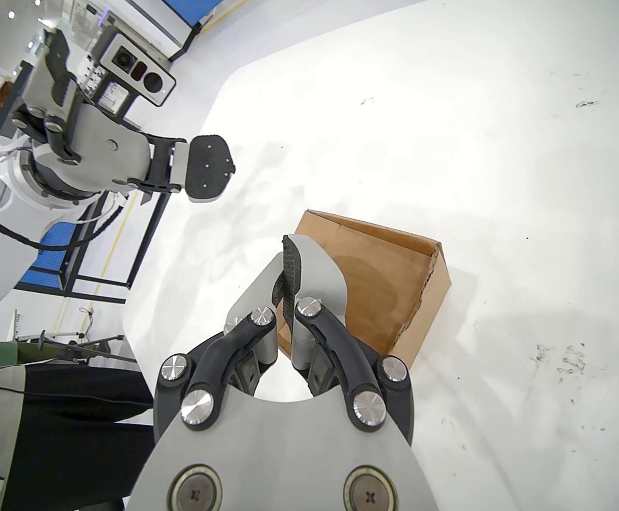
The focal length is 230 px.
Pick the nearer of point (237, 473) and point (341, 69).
point (237, 473)
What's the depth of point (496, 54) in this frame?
0.169m
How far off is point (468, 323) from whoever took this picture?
0.142m
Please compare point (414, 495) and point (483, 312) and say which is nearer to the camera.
point (414, 495)
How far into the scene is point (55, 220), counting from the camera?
0.235m
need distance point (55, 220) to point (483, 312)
0.390m
